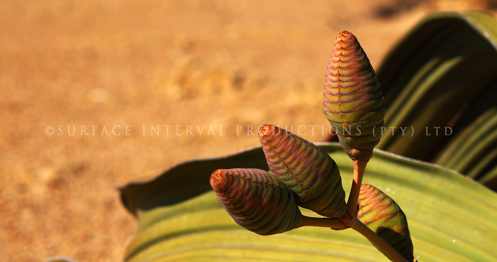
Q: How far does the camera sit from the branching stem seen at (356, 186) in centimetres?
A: About 27.4 cm
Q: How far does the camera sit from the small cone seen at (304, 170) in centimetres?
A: About 25.2 cm
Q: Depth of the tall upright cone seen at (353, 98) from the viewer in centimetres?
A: About 25.5 cm
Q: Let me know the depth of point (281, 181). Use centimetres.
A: About 25.7 cm
